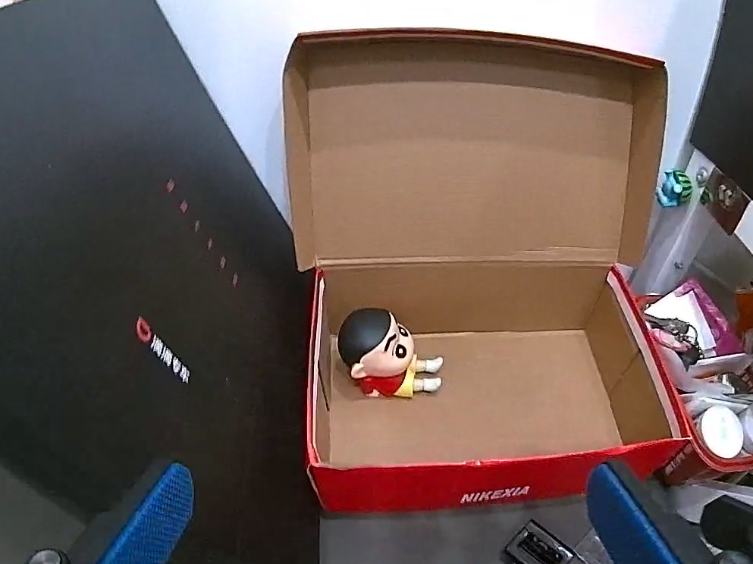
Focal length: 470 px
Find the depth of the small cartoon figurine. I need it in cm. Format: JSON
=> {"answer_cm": 41.7}
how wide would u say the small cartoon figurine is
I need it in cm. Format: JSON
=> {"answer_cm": 7.4}
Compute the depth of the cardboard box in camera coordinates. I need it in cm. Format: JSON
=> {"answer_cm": 40.9}
